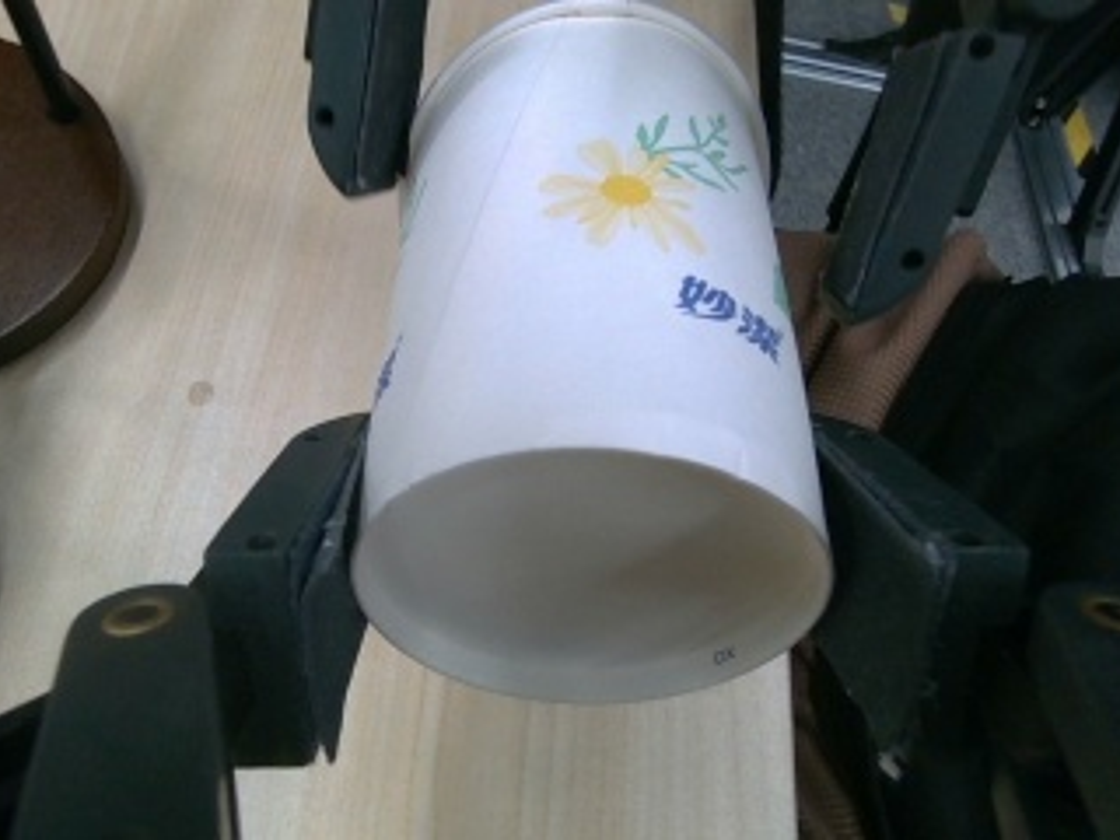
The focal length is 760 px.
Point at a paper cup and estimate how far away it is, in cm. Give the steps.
Pixel: (593, 568)
Opposite edges: (386, 353), (796, 353)
Size in the image = 796 − 386 = 410 px
Actual size ≈ 4.4 cm
Depth = focal length × actual size / size in the image = 760 × 4.4 / 410 = 8.2 cm
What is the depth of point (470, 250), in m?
0.081
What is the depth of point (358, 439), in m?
0.085
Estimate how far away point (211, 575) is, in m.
0.065
